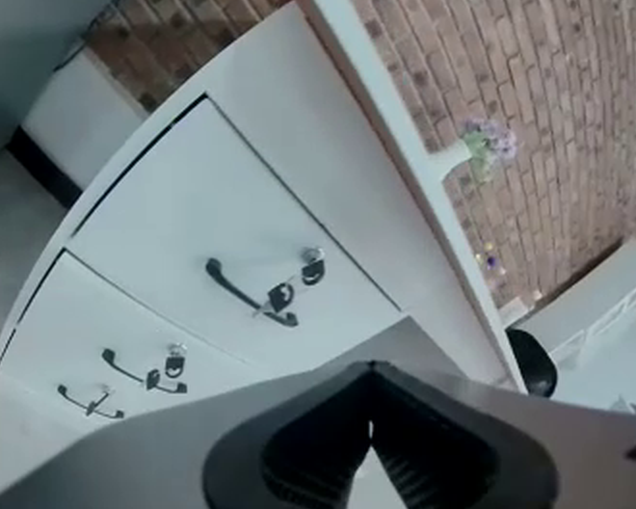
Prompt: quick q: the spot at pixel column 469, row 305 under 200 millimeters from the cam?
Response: no

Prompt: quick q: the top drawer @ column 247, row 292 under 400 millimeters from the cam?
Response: yes

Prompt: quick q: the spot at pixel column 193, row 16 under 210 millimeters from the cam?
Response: no

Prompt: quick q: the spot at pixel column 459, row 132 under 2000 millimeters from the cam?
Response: yes

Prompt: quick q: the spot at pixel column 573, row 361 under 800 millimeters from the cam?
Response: no

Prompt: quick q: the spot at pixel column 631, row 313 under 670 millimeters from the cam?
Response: no

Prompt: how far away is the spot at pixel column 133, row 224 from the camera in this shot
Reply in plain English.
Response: Looking through the camera, the spot at pixel column 133, row 224 is about 218 millimeters away.

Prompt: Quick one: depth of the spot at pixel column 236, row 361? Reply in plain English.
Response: From the viewpoint of this photo, the spot at pixel column 236, row 361 is 343 millimeters away.

